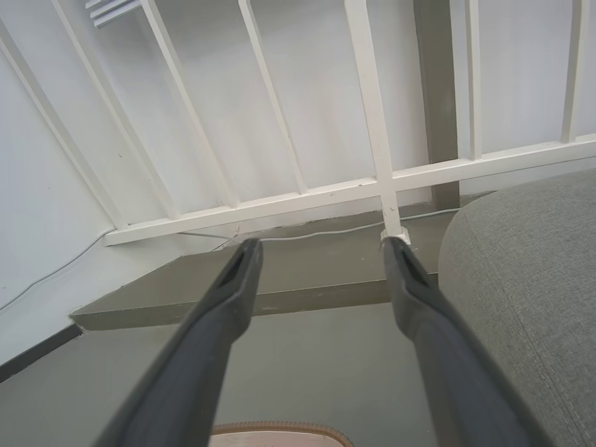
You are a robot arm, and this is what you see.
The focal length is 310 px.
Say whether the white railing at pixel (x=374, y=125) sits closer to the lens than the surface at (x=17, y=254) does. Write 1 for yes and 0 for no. 1
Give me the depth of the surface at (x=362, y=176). 0.964 meters
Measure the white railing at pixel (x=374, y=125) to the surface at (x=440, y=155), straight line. 0.296 meters
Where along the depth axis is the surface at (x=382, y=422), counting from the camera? 0.500 meters
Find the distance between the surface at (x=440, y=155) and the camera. 0.829 meters
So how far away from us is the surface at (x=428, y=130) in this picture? 0.808 meters
